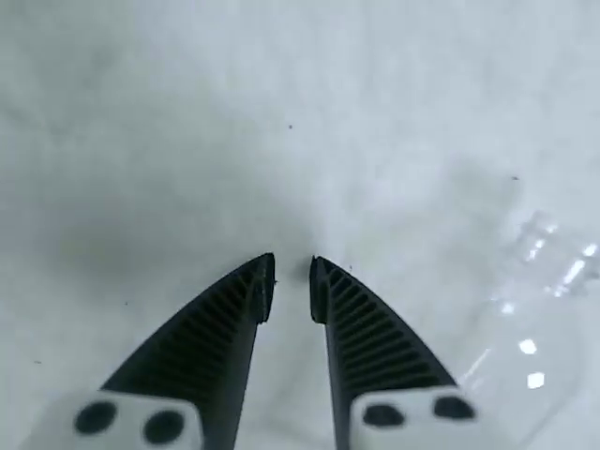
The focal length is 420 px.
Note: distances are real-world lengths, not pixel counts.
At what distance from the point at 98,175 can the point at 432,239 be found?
10.4 cm

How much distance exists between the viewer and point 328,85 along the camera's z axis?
0.392 ft

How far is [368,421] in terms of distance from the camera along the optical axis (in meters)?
0.074

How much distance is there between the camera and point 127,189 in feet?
0.426

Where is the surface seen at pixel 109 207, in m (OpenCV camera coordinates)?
(-0.057, -0.003, 0.132)

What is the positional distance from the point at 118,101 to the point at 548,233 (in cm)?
13.5

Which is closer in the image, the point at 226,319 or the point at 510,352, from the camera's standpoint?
the point at 226,319

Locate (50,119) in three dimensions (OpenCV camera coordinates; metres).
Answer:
(-0.070, -0.029, 0.123)

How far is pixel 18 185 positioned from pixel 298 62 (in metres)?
0.092

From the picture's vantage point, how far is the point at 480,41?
115 mm

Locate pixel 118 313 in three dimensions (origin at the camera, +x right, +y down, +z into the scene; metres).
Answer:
(-0.060, 0.032, 0.144)

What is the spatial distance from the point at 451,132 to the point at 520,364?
87 millimetres

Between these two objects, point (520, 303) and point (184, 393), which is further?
point (520, 303)

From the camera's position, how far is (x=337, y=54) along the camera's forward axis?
117mm

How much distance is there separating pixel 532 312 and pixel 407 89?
8.5cm

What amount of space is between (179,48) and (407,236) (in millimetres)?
86

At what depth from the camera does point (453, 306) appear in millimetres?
142

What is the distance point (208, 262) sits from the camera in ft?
0.452

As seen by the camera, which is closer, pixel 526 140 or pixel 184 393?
pixel 184 393

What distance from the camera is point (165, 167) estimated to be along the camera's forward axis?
127mm

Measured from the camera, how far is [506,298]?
0.461 feet
